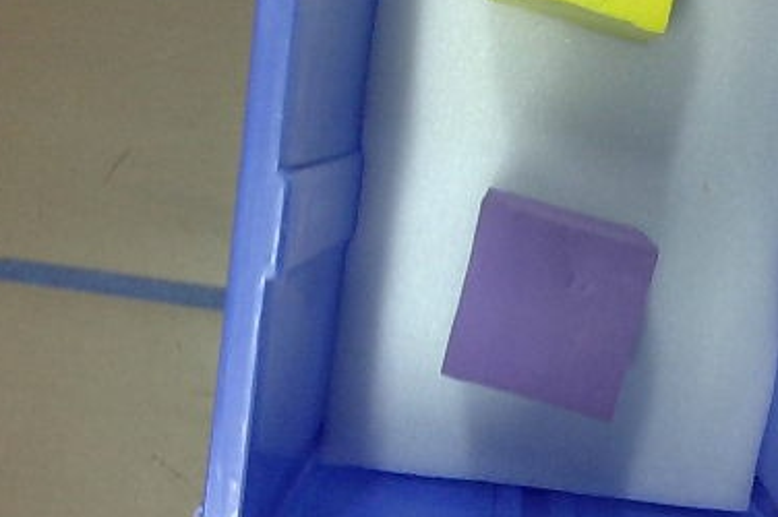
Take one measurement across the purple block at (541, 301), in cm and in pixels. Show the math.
True size ≈ 5.9 cm
Opposite edges: (466, 281), (640, 329)
Apparent size = sqrt((640 - 466)^2 + (329 - 281)^2) = 180 px
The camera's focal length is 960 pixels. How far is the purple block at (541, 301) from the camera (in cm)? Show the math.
Distance = focal length * true size / apparent size = 960 * 5.9 / 180 = 31.5 cm
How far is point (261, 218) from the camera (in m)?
0.266
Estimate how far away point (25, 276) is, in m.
0.407
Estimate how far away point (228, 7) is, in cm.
39.3
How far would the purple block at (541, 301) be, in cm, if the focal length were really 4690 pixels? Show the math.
Distance = focal length * true size / apparent size = 4690 * 5.9 / 180 = 153.7 cm
